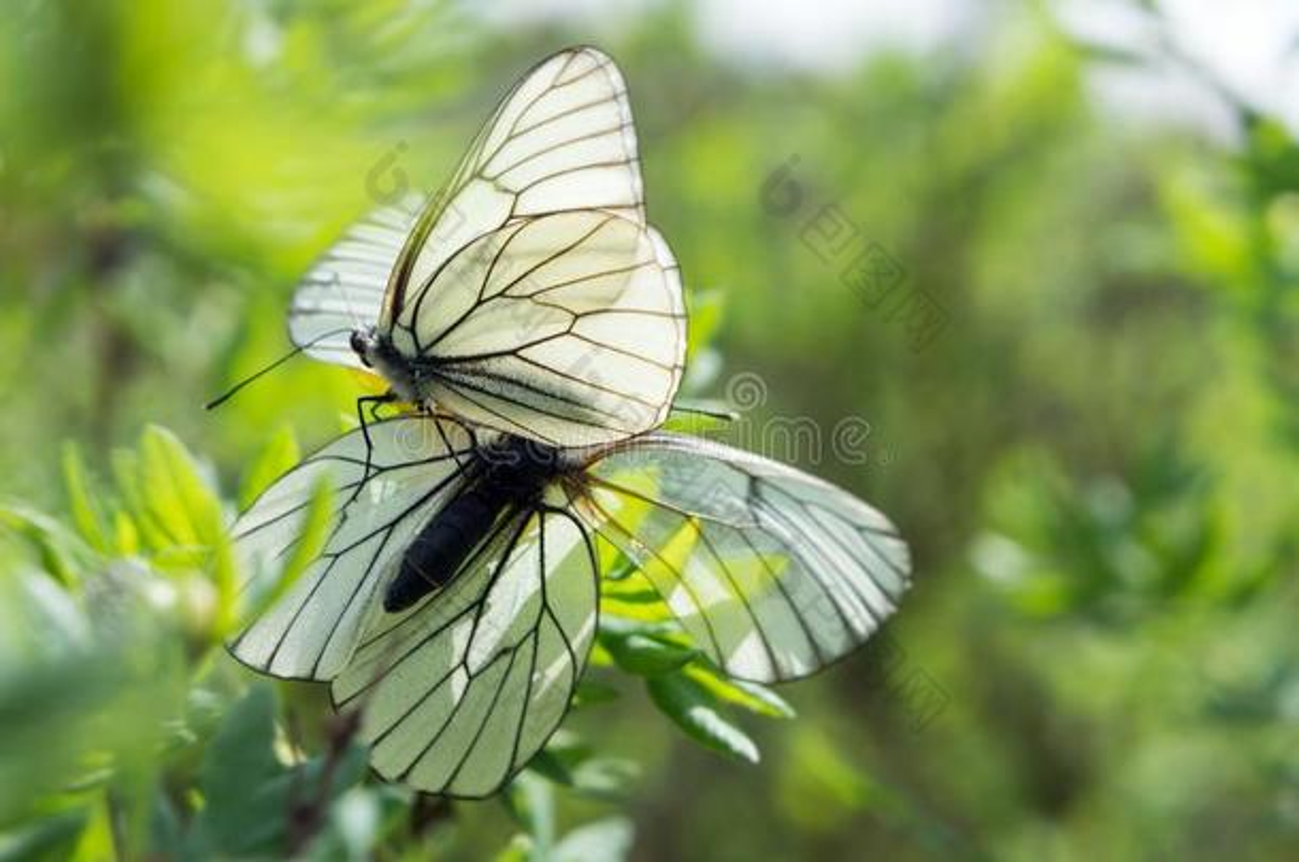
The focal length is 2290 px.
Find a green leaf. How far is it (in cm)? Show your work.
Location: (184, 514)
Endpoints: (145, 428), (228, 628)
Size in the image = sqrt((228 - 145)^2 + (628 - 428)^2) = 217 px
True size ≈ 2.0 cm
Distance = focal length * true size / size in the image = 2290 * 2.0 / 217 = 21.1 cm
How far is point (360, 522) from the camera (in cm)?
23.3
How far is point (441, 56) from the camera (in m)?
0.279
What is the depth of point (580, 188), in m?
0.257
